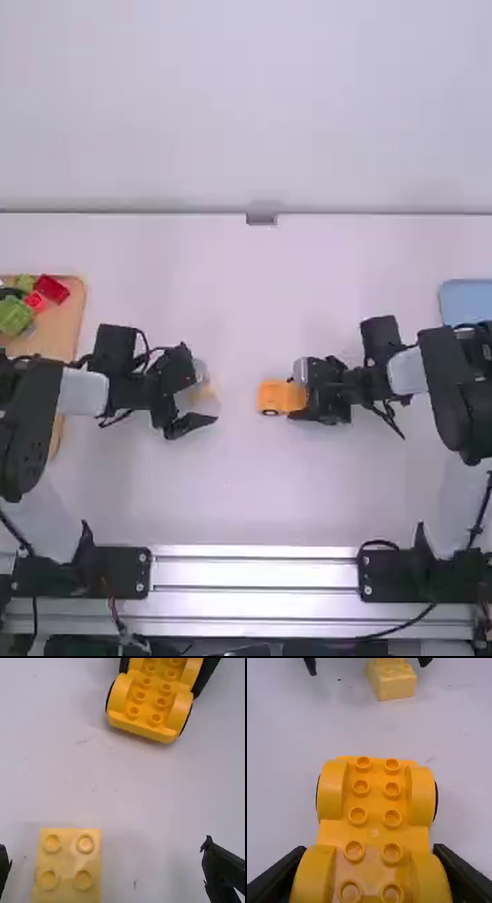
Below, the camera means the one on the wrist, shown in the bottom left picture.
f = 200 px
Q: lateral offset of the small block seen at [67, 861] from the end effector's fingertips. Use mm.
left by 19 millimeters
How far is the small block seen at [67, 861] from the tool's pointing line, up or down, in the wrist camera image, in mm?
down by 5 millimeters
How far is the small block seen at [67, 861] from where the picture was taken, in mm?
approx. 97 millimeters
